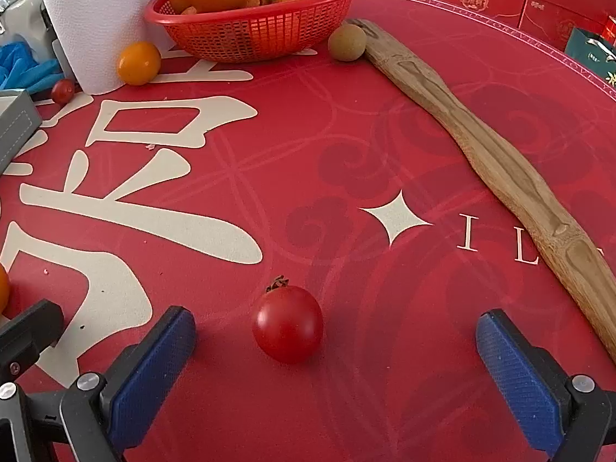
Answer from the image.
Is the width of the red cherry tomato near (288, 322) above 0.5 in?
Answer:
yes
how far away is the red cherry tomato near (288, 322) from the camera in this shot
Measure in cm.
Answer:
around 9.4 cm
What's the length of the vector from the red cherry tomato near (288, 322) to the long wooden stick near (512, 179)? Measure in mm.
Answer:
around 117 mm
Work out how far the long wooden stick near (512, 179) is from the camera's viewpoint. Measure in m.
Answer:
around 0.141 m
